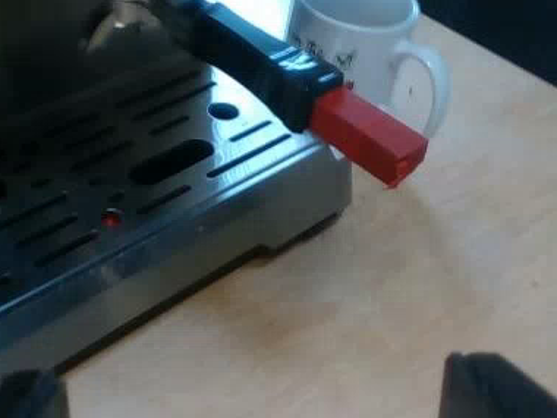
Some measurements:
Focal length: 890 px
Would the drip tray at (43, 245) be more than 20 cm from the camera in this shot?
A. No
B. Yes
B
Work out how far pixel (481, 100) is from the camera's viewpoint.
A. 21 cm
B. 38 cm
C. 69 cm
C
Guess how far pixel (343, 233) is from the lens.
A. 114 cm
B. 54 cm
B
What's nearer the camera in this picture, pixel (255, 6) or pixel (179, 376)?
A. pixel (179, 376)
B. pixel (255, 6)
A
depth from camera for pixel (310, 35)
A. 56 cm
B. 26 cm
A
